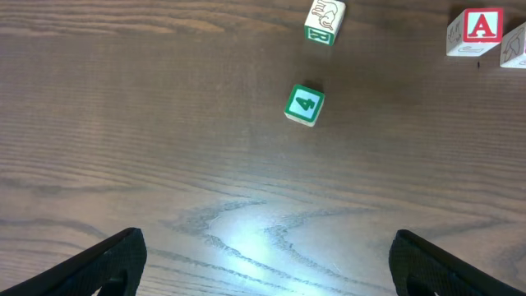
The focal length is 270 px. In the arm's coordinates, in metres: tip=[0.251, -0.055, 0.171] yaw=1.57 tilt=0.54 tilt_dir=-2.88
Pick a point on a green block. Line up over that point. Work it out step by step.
Green block: at (320, 36)
Spot straight below the gripper: (290, 192)
Offset right in the picture ≈ 0.030 m
Offset up in the picture ≈ 0.155 m
Picture right, in the arm's axes = (cos(yaw), sin(yaw)) = (cos(1.57), sin(1.57)) = (0.001, 1.000)
Picture up, in the arm's axes = (-sin(yaw), cos(yaw)) = (-1.000, 0.001)
Move = offset right · picture right + offset up · picture up = 0.030 · (0.001, 1.000) + 0.155 · (-1.000, 0.001) = (-0.155, 0.030) m
New position = tip + move = (0.251, -0.055) + (-0.155, 0.030) = (0.096, -0.025) m
Distance to move = √((-0.155)² + 0.030²) = 0.158 m
Lined up to begin with (within 0.02 m)? 0.158 ≥ 0.02, so no
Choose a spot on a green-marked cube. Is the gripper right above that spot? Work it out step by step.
Green-marked cube: at (306, 99)
Spot straight below the gripper: (290, 192)
Offset right in the picture ≈ 0.016 m
Offset up in the picture ≈ 0.089 m
Picture right, in the arm's axes = (cos(yaw), sin(yaw)) = (cos(1.57), sin(1.57)) = (0.001, 1.000)
Picture up, in the arm's axes = (-sin(yaw), cos(yaw)) = (-1.000, 0.001)
Move = offset right · picture right + offset up · picture up = 0.016 · (0.001, 1.000) + 0.089 · (-1.000, 0.001) = (-0.089, 0.016) m
New position = tip + move = (0.251, -0.055) + (-0.089, 0.016) = (0.162, -0.039) m
Distance to move = √((-0.089)² + 0.016²) = 0.090 m
Lined up (within 0.02 m)? 0.090 ≥ 0.02, so no
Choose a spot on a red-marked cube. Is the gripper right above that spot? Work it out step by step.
Red-marked cube: at (473, 36)
Spot straight below the gripper: (290, 192)
Offset right in the picture ≈ 0.157 m
Offset up in the picture ≈ 0.139 m
Picture right, in the arm's axes = (cos(yaw), sin(yaw)) = (cos(1.57), sin(1.57)) = (0.001, 1.000)
Picture up, in the arm's axes = (-sin(yaw), cos(yaw)) = (-1.000, 0.001)
Move = offset right · picture right + offset up · picture up = 0.157 · (0.001, 1.000) + 0.139 · (-1.000, 0.001) = (-0.139, 0.157) m
New position = tip + move = (0.251, -0.055) + (-0.139, 0.157) = (0.112, 0.102) m
Distance to move = √((-0.139)² + 0.157²) = 0.210 m
Lined up (within 0.02 m)? 0.210 ≥ 0.02, so no
